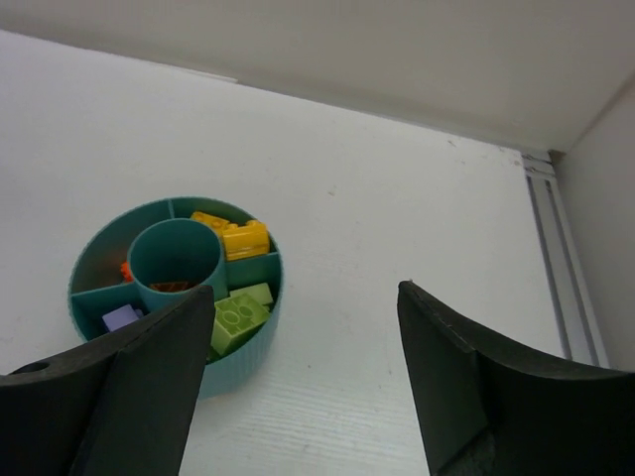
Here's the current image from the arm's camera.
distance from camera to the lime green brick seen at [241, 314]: 284 millimeters
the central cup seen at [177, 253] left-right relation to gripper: left
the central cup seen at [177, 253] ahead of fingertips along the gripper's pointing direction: 105 millimeters
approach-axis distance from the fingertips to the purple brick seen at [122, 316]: 53 millimeters
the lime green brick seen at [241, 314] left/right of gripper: left
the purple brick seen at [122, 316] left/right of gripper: left
